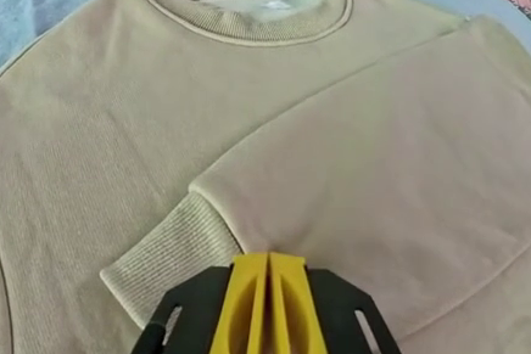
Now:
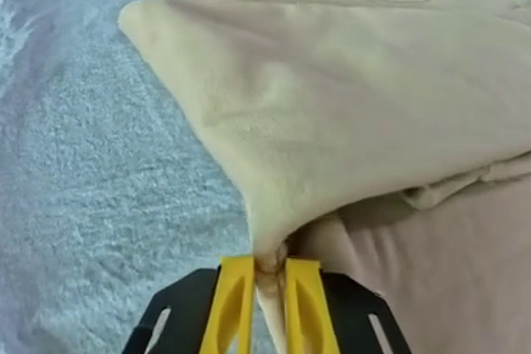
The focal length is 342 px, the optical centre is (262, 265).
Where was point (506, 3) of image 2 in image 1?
[433, 27]
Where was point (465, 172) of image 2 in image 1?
out of view
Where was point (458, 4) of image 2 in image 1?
[368, 36]
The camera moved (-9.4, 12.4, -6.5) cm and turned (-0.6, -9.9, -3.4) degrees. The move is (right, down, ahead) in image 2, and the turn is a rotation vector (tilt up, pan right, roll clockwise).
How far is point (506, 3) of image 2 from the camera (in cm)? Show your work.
Match in image 1: (433, 27)
Lens distortion: too large to triangulate
Depth by eye ≈ 37.1 cm
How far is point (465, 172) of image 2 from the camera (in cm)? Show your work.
Match in image 1: out of view, so can't triangulate
Depth by eye ≈ 23.8 cm
